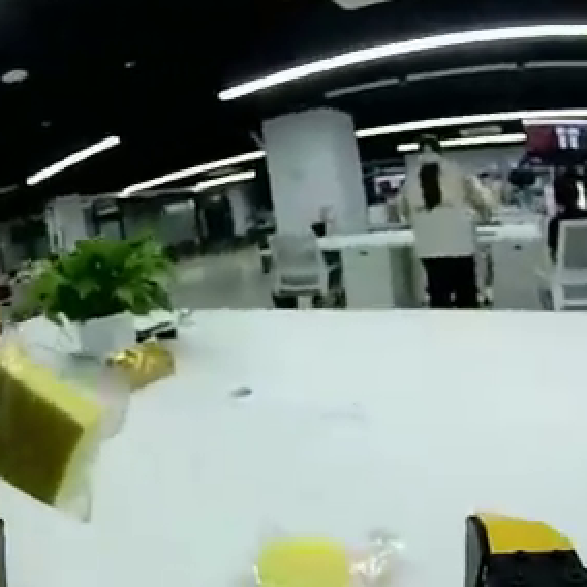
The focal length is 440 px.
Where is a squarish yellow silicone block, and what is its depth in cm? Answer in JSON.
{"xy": [25, 422], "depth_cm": 22.7}
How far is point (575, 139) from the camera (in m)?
2.195
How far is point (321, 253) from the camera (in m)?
3.525
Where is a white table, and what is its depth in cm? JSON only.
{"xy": [457, 402], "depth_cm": 57.5}
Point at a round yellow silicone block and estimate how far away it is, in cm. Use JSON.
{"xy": [302, 577], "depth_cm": 28.7}
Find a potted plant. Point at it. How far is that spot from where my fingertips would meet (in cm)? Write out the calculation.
Where the fingertips would meet: pixel (270, 510), depth ≈ 12.8 cm
Potted plant: pixel (102, 282), depth ≈ 97.2 cm
Ahead = object depth - fingertip depth = 97.2 - 12.8 = 84.4 cm
Right of the fingertips ≈ -31.5 cm
Down from the fingertips ≈ -16.9 cm
Straight-line distance = √(ahead² + right² + down²) = √(84.4² + (-31.5)² + (-16.9)²) = 91.7 cm
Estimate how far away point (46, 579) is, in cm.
35.5
